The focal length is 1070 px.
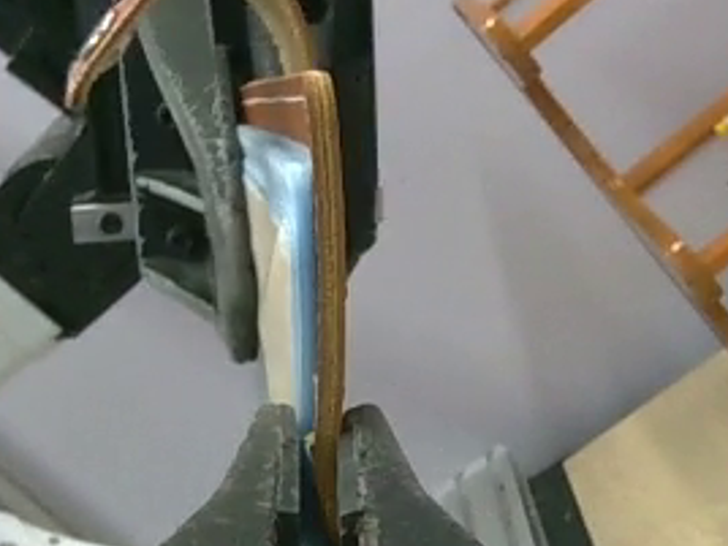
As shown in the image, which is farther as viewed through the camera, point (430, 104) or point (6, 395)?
point (6, 395)

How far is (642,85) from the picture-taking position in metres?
0.697

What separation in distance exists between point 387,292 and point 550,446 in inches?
7.13

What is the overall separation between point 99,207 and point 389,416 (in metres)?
0.554

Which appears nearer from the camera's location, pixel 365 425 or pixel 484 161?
pixel 365 425

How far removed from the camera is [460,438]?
0.810 metres

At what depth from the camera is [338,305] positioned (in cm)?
13.3

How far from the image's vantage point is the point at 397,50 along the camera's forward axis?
683 mm

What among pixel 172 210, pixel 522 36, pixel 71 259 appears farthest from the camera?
pixel 522 36

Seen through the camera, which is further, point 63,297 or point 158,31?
point 63,297

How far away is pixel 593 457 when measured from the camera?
737 mm

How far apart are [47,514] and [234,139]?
0.664 meters

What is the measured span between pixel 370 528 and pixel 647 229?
18.47 inches

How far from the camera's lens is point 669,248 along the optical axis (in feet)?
1.701

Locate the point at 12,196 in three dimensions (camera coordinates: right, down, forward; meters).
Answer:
(-0.116, -0.025, 0.348)

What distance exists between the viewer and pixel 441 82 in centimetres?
69.3

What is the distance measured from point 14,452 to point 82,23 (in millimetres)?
616

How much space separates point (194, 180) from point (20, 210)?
0.403 feet

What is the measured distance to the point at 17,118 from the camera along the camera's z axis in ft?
2.224

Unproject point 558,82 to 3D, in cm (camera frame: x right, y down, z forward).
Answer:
(12.5, -12.2, 69.6)

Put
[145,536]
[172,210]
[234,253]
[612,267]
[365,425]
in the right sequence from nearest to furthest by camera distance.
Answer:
[365,425] → [234,253] → [172,210] → [612,267] → [145,536]

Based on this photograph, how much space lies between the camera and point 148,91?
0.248m

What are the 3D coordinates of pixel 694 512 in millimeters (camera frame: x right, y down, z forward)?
(196, 142, 634)
